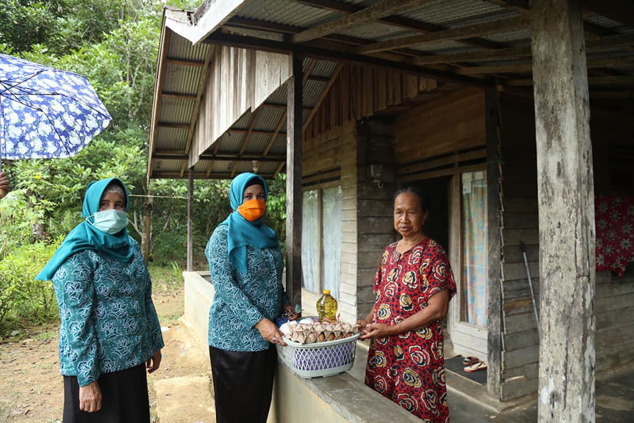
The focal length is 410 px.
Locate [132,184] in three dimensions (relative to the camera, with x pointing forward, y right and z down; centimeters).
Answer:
(1266, -563, -82)

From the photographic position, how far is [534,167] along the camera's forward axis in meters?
4.06

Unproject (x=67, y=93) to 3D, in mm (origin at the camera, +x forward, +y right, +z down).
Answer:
(3109, -1869, -884)

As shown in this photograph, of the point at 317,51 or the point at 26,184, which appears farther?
the point at 26,184

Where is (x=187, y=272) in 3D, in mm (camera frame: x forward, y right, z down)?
(8523, -2653, 1255)

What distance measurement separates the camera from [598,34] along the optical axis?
2.36 m

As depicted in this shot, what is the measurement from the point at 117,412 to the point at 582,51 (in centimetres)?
277

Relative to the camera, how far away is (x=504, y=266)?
3.87 m

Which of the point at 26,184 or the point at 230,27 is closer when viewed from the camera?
the point at 230,27

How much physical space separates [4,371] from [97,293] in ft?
15.5

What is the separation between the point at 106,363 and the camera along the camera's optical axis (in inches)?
89.0

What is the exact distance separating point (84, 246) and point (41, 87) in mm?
1538

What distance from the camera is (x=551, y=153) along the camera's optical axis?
1475 mm

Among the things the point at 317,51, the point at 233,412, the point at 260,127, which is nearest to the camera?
the point at 233,412

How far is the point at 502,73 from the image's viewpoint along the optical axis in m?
3.65

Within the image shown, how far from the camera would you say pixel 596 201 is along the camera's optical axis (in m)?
4.48

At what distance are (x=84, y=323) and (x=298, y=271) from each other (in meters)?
1.45

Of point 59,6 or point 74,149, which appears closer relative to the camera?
point 74,149

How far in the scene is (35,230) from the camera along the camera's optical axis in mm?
10914

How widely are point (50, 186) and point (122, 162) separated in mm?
1877

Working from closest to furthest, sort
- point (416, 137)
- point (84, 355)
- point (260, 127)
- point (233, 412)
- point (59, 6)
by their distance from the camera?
point (84, 355) < point (233, 412) < point (416, 137) < point (260, 127) < point (59, 6)

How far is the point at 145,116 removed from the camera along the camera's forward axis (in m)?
13.8

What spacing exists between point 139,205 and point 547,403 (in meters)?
13.8
